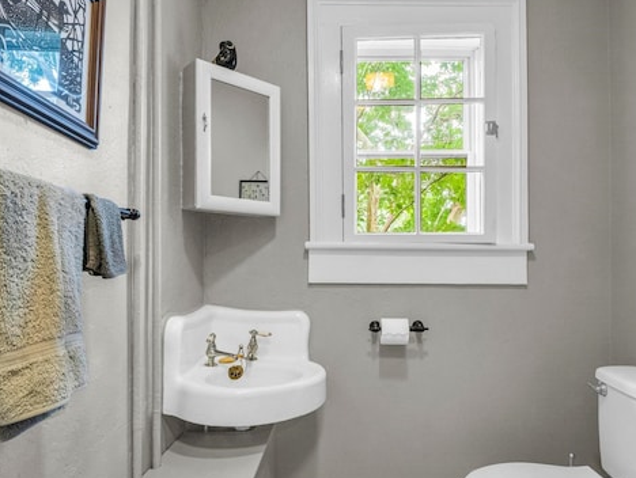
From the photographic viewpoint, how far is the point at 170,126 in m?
1.62

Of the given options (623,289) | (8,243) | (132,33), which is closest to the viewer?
(8,243)

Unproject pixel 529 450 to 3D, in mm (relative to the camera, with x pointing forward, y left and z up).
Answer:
(1819, -852, -852)

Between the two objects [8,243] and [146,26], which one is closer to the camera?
[8,243]

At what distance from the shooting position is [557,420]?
1.82 metres

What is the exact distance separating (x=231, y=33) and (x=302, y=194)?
0.71 metres

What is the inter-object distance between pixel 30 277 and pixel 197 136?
95 centimetres

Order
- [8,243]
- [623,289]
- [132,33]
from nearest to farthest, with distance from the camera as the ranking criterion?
1. [8,243]
2. [132,33]
3. [623,289]

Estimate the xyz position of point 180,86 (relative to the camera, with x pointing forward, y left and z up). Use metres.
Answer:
(1.71, 0.47, 0.52)

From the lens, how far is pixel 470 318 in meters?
1.87

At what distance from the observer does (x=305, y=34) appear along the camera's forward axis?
197 cm

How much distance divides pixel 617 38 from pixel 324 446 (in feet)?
6.53

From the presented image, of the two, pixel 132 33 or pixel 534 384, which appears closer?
pixel 132 33

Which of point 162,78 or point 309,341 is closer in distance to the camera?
point 162,78

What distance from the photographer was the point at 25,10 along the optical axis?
92 centimetres

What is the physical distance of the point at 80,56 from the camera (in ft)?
3.61

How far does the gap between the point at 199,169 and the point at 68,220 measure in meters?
0.78

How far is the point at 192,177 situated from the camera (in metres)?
1.66

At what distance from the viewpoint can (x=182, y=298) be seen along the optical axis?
1676 millimetres

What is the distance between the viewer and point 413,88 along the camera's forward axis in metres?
1.95

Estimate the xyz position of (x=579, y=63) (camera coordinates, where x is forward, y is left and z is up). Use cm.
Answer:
(191, -106, 71)

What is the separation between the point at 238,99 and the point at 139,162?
53 cm

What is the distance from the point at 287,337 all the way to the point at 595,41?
1.72 m
